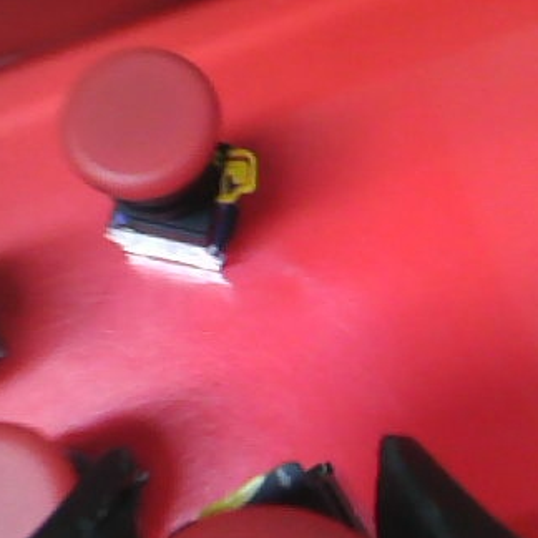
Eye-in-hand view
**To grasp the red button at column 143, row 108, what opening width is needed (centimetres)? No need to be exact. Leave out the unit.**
4

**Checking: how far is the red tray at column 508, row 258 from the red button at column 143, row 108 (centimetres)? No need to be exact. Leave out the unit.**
12

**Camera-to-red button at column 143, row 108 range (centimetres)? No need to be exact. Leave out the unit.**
19

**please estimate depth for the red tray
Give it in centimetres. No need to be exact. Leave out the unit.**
25

